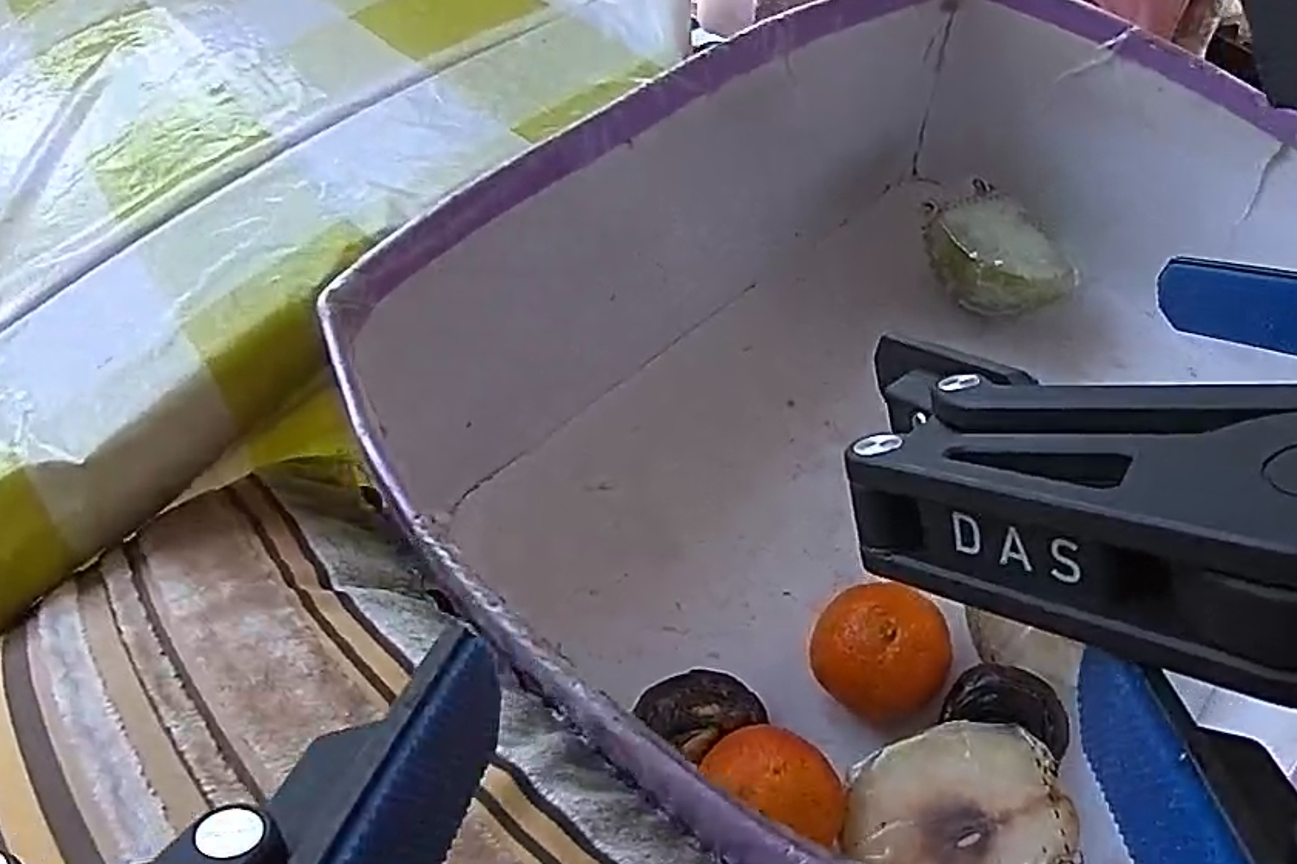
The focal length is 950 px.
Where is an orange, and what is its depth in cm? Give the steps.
Position in the image: (881, 648)
Edges: (817, 617), (944, 681)
Size in pixels = sqrt((944 - 817)**2 + (681 - 617)**2) = 142 px
Actual size ~ 4.2 cm
Depth = focal length * actual size / size in pixels = 950 * 4.2 / 142 = 28.1 cm
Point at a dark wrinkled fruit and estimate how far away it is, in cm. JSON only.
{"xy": [993, 690], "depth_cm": 25.9}
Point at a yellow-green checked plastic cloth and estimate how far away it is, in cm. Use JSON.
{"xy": [42, 50], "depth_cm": 29.6}
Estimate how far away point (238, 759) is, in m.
0.149
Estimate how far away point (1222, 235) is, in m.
0.366
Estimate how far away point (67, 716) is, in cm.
14.5
